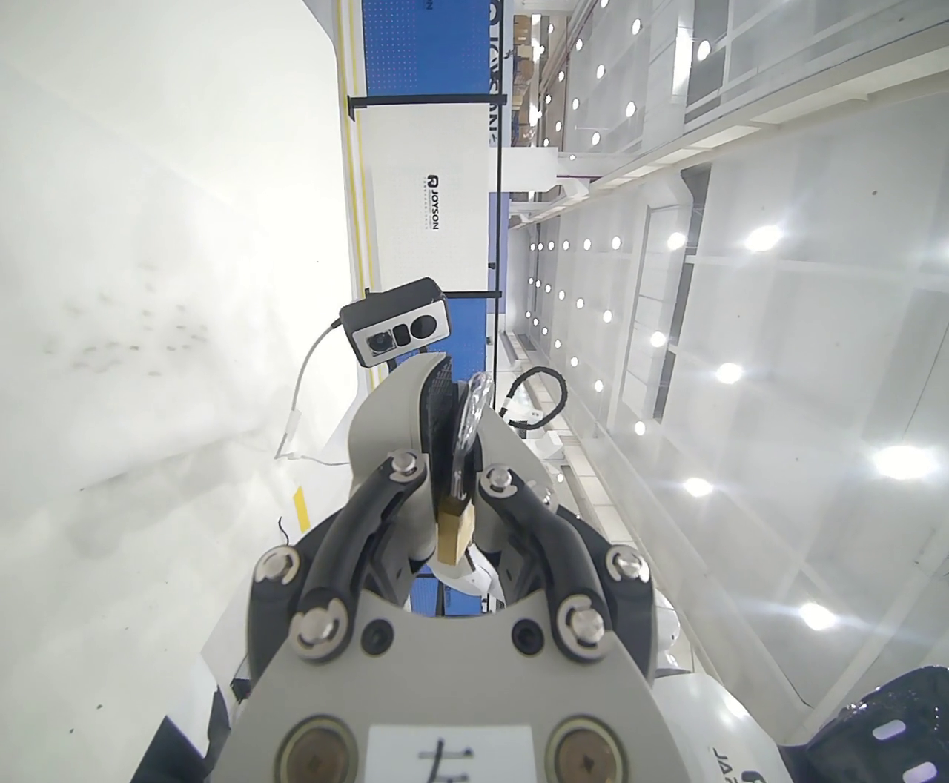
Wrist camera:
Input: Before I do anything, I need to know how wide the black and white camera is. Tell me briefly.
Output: roughly 4.2 cm
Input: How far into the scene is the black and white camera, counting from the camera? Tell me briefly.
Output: Somewhere near 22.3 cm.
